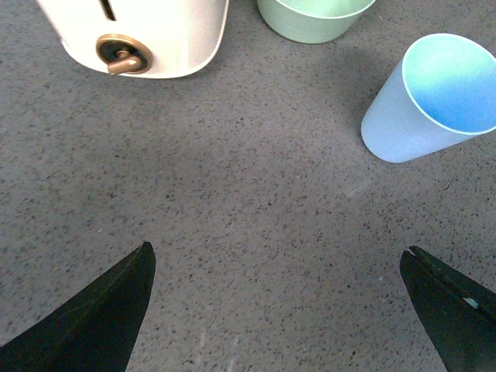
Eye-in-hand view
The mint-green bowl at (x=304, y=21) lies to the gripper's right.
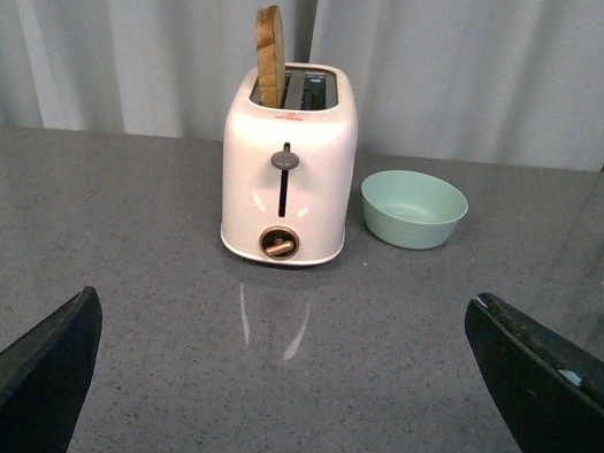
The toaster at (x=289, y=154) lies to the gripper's right.
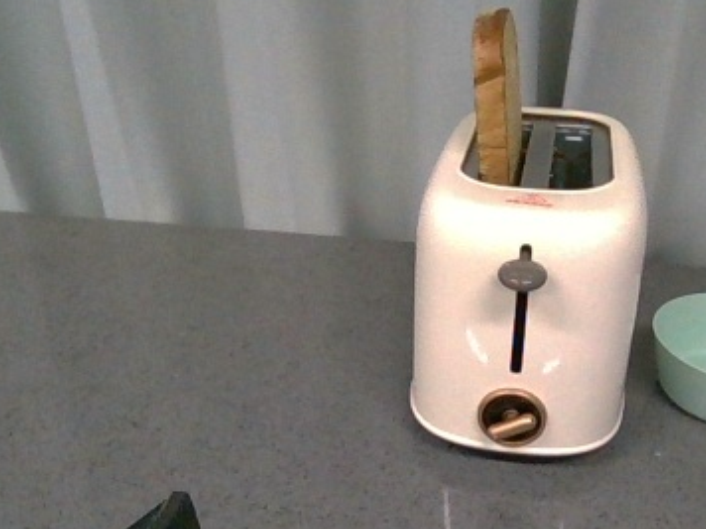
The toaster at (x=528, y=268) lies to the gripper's right.
